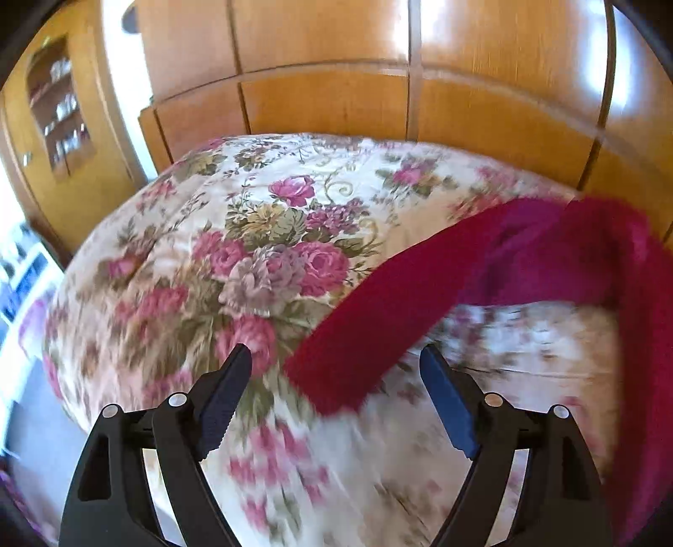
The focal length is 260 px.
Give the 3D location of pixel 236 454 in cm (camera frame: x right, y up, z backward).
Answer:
(-5.9, -10.2, -12.0)

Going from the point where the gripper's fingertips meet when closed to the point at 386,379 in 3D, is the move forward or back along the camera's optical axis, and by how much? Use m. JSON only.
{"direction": "forward", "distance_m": 0.022}

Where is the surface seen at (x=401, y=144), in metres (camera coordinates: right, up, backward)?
(0.107, 0.227, -0.377)

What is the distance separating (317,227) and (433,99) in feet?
1.162

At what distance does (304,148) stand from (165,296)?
0.978 feet

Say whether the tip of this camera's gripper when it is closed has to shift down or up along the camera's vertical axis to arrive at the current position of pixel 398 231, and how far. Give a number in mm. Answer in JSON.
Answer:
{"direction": "up", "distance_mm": 83}

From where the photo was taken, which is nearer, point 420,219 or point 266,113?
point 420,219

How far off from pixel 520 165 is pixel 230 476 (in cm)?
60.1

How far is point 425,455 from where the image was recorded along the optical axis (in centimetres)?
11.8

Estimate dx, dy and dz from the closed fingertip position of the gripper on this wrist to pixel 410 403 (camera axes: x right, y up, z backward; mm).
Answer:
(45, -39, -10)

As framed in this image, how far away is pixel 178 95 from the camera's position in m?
0.485

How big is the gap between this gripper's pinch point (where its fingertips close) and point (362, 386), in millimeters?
32

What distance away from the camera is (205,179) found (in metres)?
0.319

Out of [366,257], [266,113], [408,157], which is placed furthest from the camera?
[266,113]

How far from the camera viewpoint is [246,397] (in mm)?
145

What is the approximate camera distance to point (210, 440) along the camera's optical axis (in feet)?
0.211

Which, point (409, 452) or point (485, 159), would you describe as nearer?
point (409, 452)

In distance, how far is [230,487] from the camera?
0.106 meters

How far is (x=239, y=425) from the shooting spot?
132mm

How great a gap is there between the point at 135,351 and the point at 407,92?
0.541 metres

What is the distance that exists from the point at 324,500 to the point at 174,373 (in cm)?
13.5

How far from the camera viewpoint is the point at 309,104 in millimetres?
446

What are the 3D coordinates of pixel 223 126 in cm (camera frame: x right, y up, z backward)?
(-29.3, 40.4, -54.3)

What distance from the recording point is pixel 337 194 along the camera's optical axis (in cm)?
28.1

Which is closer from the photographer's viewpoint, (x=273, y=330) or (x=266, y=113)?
(x=273, y=330)

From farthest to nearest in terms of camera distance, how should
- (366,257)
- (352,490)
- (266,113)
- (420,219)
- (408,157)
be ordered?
(266,113) > (408,157) > (420,219) > (366,257) > (352,490)

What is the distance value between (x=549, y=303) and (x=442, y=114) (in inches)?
14.95
